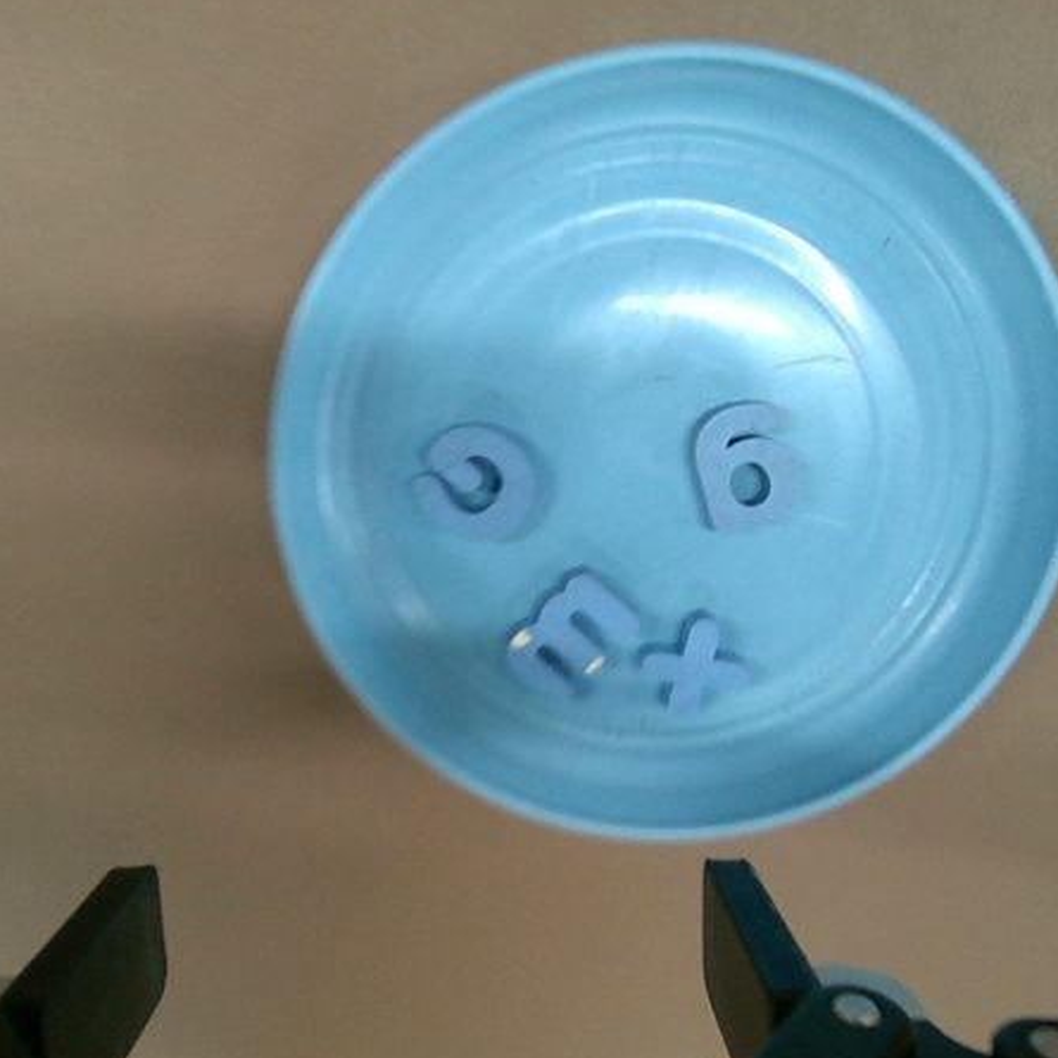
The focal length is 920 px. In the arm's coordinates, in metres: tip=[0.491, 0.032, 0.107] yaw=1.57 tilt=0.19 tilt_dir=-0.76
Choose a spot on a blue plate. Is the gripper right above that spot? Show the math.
Blue plate: pixel (681, 433)
Spot straight below the gripper: (495, 670)
Error right in the image: about 0.049 m
Error up in the image: about 0.066 m
Image right, in the arm's axes = (cos(yaw), sin(yaw)) = (cos(1.57), sin(1.57)) = (0.001, 1.000)
Image up, in the arm's axes = (-sin(yaw), cos(yaw)) = (-1.000, 0.001)
Move = error right * image right + error up * image up = 0.049 * (0.001, 1.000) + 0.066 * (-1.000, 0.001) = (-0.066, 0.049) m
New position = tip + move = (0.491, 0.032) + (-0.066, 0.049) = (0.425, 0.081) m
Length of the move = sqrt((-0.066)^2 + 0.049^2) = 0.082 m
Lined up (within 0.02 m)? 0.082 >= 0.02, so no
